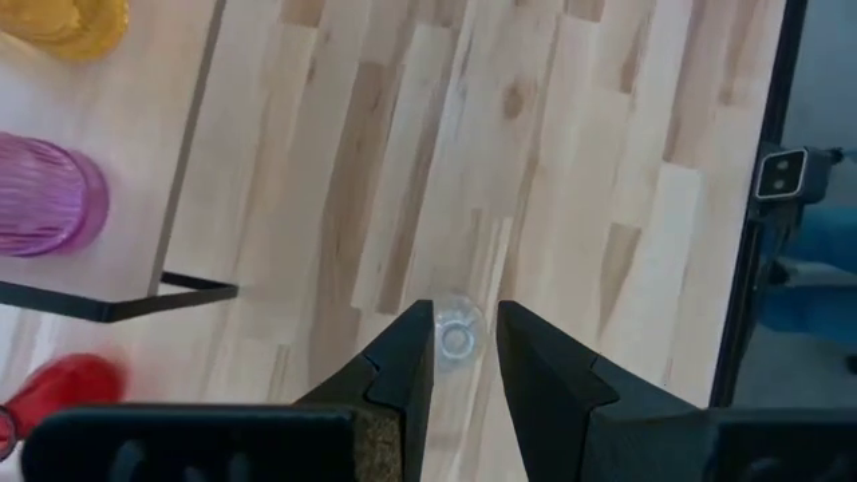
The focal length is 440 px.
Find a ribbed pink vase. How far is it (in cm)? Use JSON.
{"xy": [55, 200], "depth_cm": 21.4}
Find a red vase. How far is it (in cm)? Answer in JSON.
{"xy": [75, 380], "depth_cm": 34.4}
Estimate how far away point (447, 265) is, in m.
0.41
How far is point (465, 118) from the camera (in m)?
0.41
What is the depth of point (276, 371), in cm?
39.7
